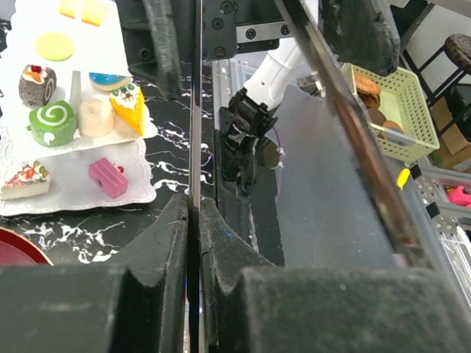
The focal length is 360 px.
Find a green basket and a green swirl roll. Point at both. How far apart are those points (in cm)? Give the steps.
Green basket: at (403, 109), depth ≈ 96.3 cm
Green swirl roll: at (52, 118), depth ≈ 46.5 cm
Difference in the image plane ≈ 75.7 cm
Depth difference = 96.3 − 46.5 = 49.8 cm
Distance = √(difference in the image plane² + depth difference²) = √(75.7² + 49.8²) = 90.6 cm
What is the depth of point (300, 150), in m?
0.81
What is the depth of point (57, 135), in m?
0.46
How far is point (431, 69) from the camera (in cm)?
244.9
